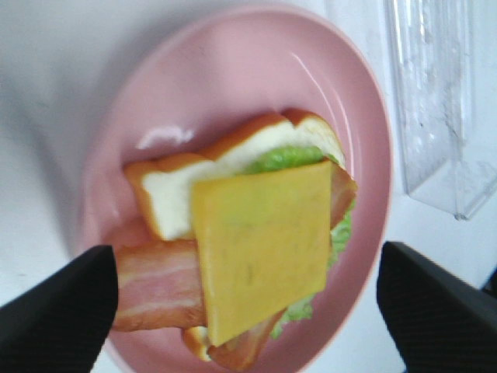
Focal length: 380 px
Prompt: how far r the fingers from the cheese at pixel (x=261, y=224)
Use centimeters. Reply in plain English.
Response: Straight-line range from the fingertips to the cheese at pixel (x=261, y=224): 7.6 cm.

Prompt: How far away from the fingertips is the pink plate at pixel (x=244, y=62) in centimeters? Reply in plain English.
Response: The straight-line distance between the gripper tips and the pink plate is 12.0 cm.

